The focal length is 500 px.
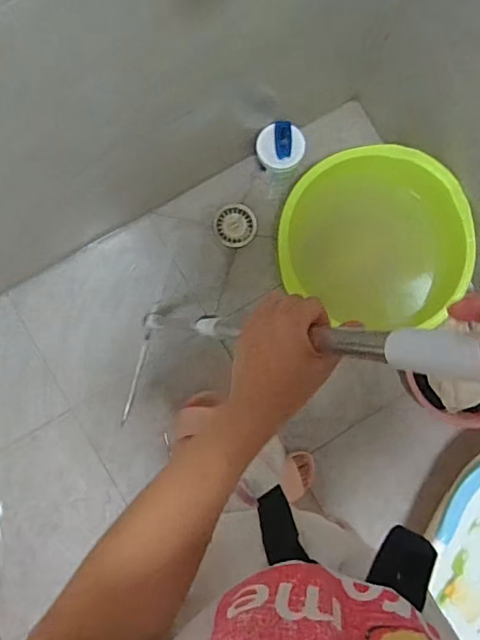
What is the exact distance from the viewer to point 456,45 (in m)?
0.94

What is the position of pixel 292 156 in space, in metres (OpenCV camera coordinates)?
(0.122, -0.381, 1.157)

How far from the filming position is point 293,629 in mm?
255

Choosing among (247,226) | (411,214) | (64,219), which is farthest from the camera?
(247,226)

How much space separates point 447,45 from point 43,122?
0.77 m

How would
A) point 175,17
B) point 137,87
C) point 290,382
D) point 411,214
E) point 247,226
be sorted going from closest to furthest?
1. point 290,382
2. point 175,17
3. point 137,87
4. point 411,214
5. point 247,226

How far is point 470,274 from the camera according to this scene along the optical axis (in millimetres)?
1149

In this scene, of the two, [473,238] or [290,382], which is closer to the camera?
[290,382]

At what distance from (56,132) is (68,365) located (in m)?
0.62

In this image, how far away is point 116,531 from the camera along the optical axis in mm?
333

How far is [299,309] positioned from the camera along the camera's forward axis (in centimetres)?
40.7

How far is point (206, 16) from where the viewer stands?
717 millimetres

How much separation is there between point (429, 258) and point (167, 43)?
0.77m

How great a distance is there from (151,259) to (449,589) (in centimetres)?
109.2

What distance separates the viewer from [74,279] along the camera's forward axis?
4.020 ft

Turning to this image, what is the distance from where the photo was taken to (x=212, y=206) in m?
1.25

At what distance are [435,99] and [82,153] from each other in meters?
0.75

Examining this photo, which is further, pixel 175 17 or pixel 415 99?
pixel 415 99

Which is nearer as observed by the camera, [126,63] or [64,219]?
[126,63]

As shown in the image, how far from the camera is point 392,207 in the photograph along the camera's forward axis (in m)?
1.17

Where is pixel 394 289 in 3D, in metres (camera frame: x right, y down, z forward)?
(0.387, -0.076, 1.241)

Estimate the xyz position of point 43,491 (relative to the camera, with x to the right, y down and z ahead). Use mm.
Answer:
(-460, 402, 1161)

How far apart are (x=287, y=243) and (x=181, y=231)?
286 millimetres
